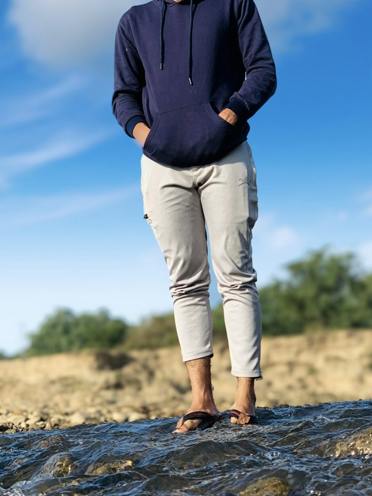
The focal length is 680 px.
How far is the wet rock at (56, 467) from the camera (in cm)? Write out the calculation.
Opposite edges: (41, 470), (73, 470)
Real size ~ 14.1 cm
Apparent size = 73 - 41 = 32 px
Distance from the camera = focal length * real size / apparent size = 680 * 14.1 / 32 = 299.6 cm
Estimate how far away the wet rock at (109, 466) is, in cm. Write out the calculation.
Opposite edges: (85, 472), (133, 463)
Real size ~ 21.2 cm
Apparent size = sqrt((133 - 85)**2 + (472 - 463)**2) = 49 px
Distance from the camera = focal length * real size / apparent size = 680 * 21.2 / 49 = 294.2 cm
